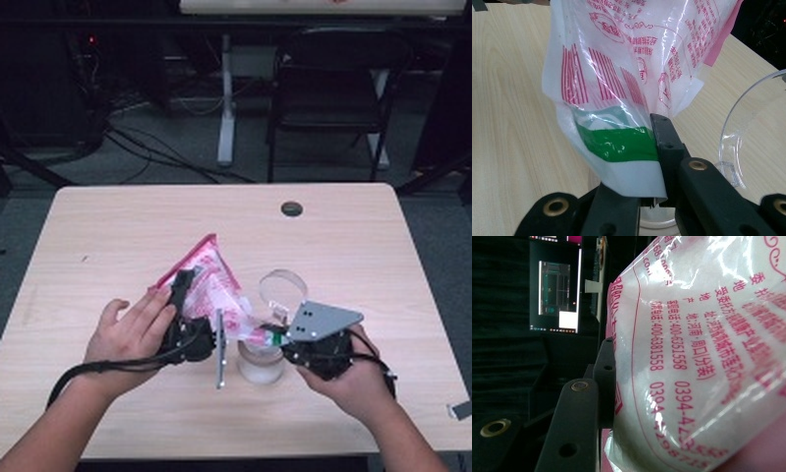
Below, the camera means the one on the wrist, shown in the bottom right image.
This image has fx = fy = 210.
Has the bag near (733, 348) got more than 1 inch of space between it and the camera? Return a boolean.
True
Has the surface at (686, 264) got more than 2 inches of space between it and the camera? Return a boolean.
True
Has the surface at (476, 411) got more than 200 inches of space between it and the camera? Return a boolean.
False
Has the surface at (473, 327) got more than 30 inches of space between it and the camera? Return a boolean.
True
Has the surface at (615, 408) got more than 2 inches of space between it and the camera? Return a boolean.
True
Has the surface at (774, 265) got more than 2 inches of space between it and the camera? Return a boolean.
True
